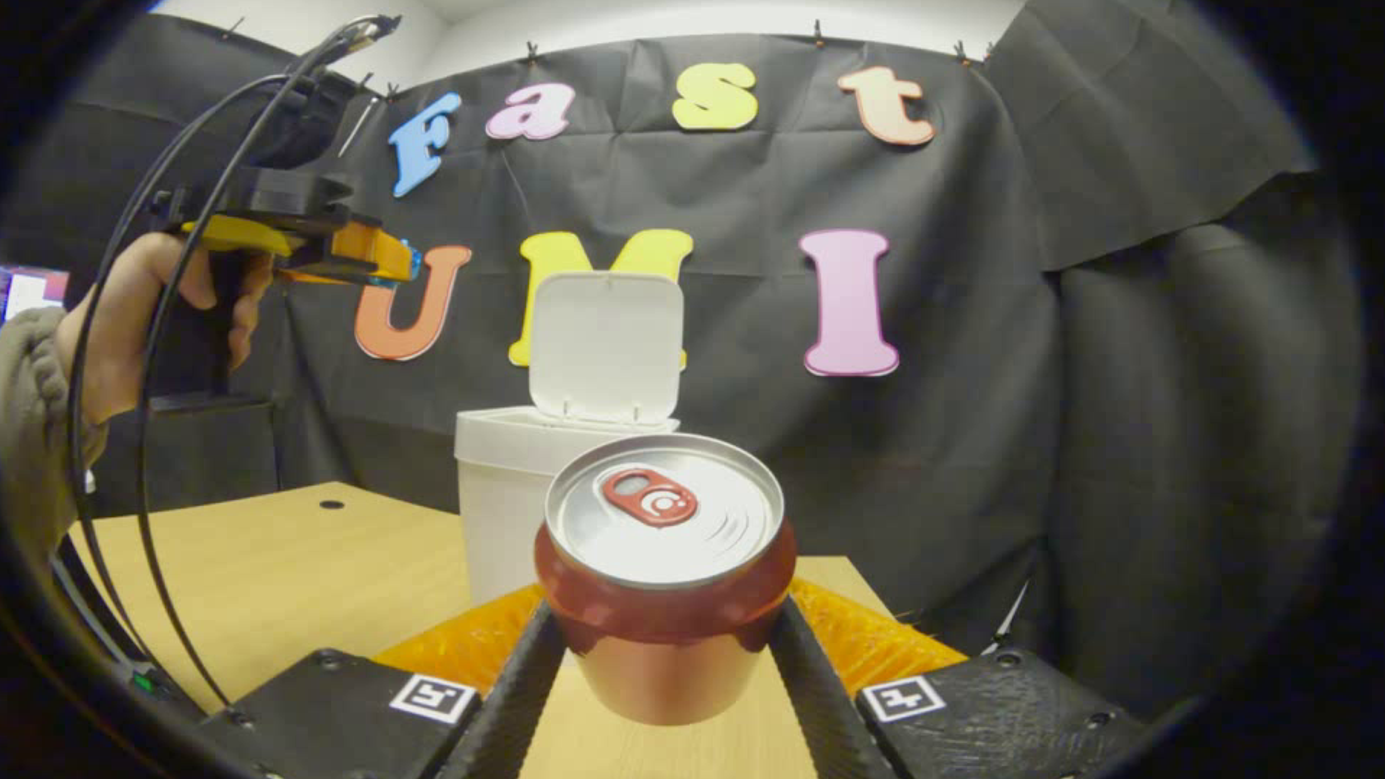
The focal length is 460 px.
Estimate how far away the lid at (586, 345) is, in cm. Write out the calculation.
Actual span ~ 19.0 cm
Edges: (530, 342), (680, 351)
Span in pixels = sqrt((680 - 530)**2 + (351 - 342)**2) = 150 px
Distance from the camera = focal length * actual span / span in pixels = 460 * 19.0 / 150 = 58.3 cm
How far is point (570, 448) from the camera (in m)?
0.371
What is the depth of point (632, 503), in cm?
10.8
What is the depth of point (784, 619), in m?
0.116
